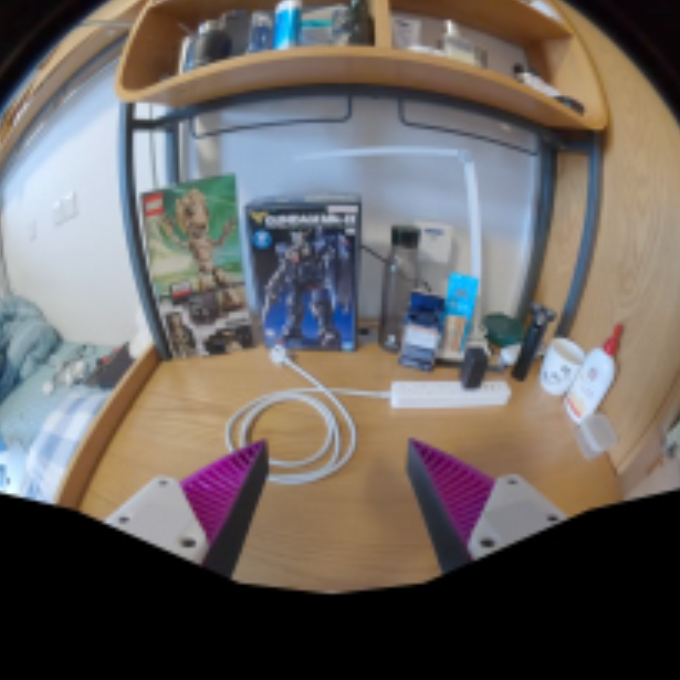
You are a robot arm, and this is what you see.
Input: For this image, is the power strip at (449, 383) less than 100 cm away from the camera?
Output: Yes
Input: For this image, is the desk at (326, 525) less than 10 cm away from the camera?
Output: No
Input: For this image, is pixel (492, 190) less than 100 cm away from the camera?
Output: Yes
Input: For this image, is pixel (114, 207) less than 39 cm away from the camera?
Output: No
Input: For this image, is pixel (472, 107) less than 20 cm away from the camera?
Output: No
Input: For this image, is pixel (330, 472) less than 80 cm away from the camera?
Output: Yes
